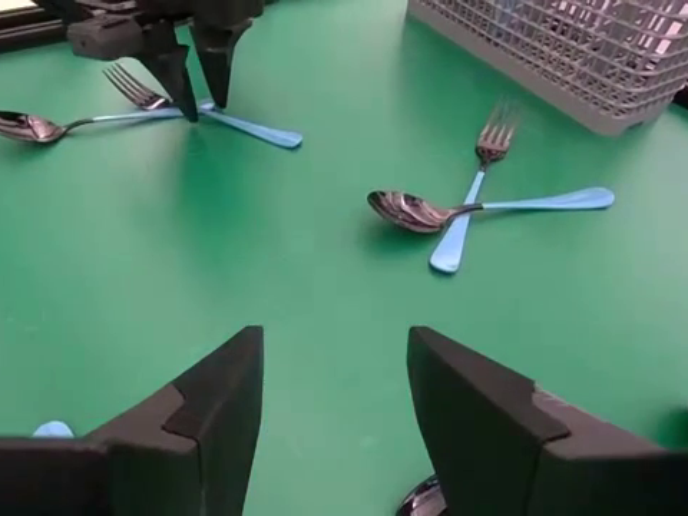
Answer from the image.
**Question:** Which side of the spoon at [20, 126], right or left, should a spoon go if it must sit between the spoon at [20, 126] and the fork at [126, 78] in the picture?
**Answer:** right

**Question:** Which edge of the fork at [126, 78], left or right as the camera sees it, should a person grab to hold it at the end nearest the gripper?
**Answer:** right

